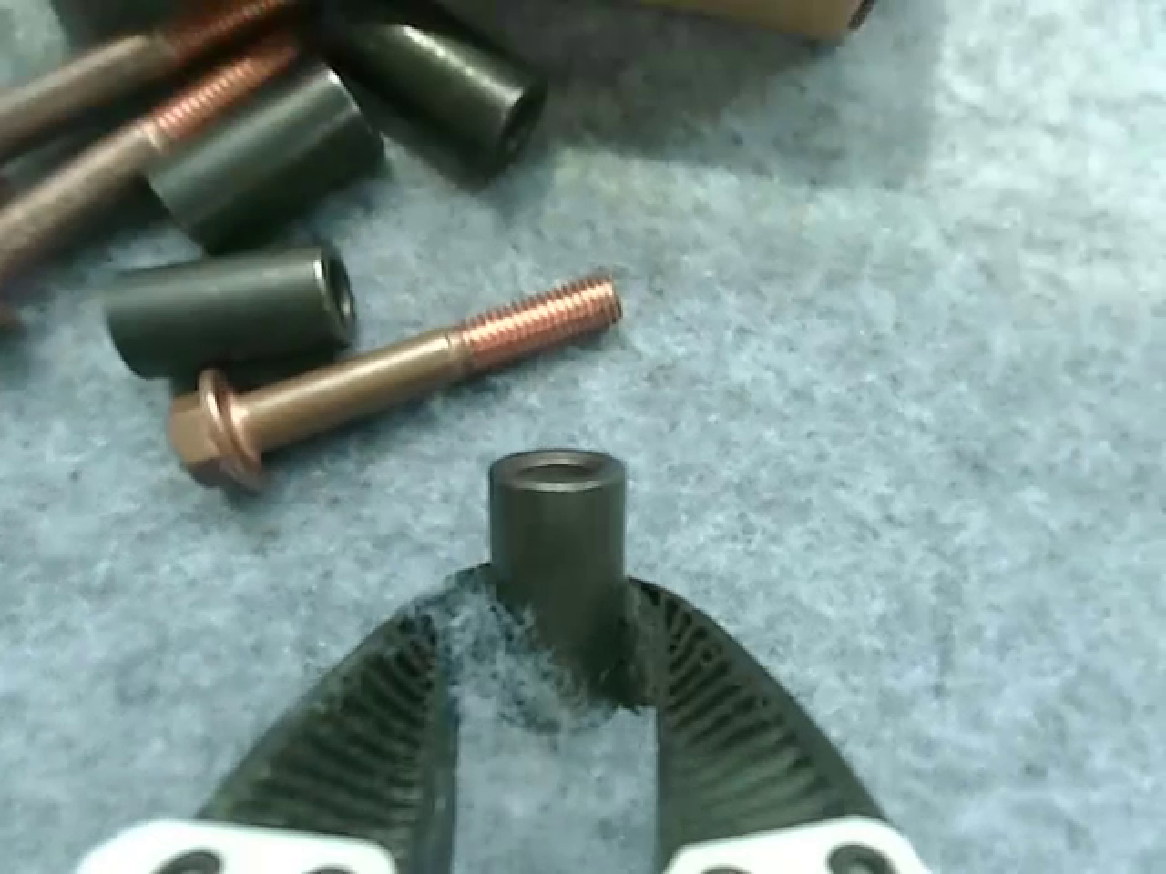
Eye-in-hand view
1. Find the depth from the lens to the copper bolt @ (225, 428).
Its depth is about 12.7cm.
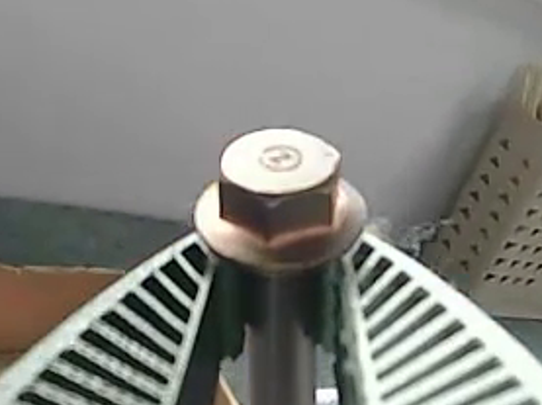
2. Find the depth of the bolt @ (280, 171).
Its depth is about 11.8cm.
